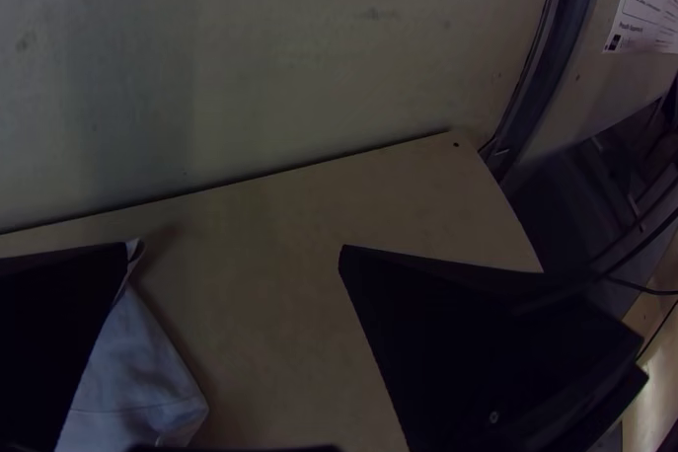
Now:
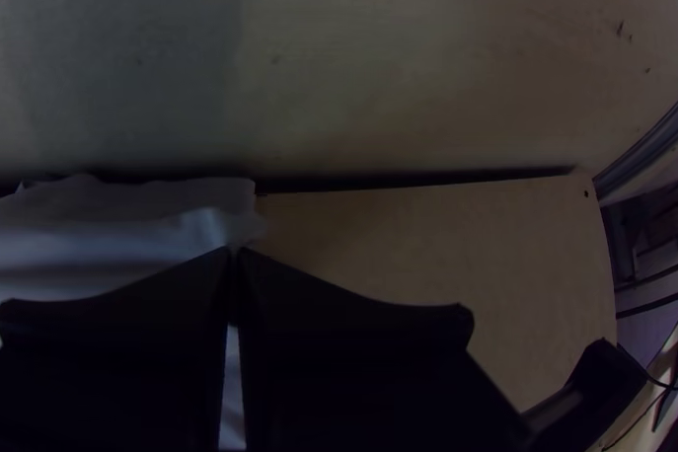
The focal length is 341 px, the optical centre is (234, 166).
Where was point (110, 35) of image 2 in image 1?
[85, 117]
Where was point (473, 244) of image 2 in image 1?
[331, 197]
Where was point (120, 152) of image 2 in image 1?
[102, 184]
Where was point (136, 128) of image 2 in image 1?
[107, 166]
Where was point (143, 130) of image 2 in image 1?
[111, 167]
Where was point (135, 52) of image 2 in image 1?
[98, 124]
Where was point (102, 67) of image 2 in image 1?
[84, 134]
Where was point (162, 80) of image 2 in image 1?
[113, 136]
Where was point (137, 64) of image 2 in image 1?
[100, 130]
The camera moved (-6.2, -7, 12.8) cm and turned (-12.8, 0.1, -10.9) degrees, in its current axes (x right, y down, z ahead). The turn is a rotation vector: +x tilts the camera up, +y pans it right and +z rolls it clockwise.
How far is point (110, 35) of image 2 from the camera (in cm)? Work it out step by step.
Match in image 1: (85, 117)
Lens distortion: too large to triangulate
Estimated depth ≈ 11.4 cm
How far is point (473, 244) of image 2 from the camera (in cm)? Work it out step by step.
Match in image 1: (331, 197)
Lens distortion: too large to triangulate
Estimated depth ≈ 16.9 cm
